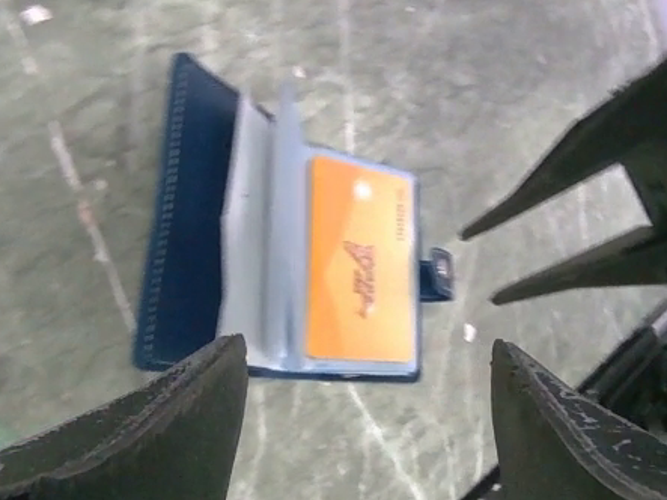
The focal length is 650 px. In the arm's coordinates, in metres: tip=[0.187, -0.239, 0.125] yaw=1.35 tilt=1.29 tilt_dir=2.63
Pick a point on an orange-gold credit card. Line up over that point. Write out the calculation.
Orange-gold credit card: at (362, 294)
Where the gripper would land: (144, 385)
Gap right in the image: about 0.082 m
Gap up in the image: about 0.045 m
Image right, in the arm's axes = (cos(yaw), sin(yaw)) = (cos(1.35), sin(1.35)) = (0.219, 0.976)
Image up, in the arm's axes = (-sin(yaw), cos(yaw)) = (-0.976, 0.219)
Move = gap right * image right + gap up * image up = 0.082 * (0.219, 0.976) + 0.045 * (-0.976, 0.219) = (-0.026, 0.090) m
Goal = tip + move = (0.187, -0.239) + (-0.026, 0.090) = (0.161, -0.149) m
Distance to move = sqrt((-0.026)^2 + 0.090^2) = 0.094 m
Lined up before moving (within 0.02 m)? 0.094 >= 0.02, so no
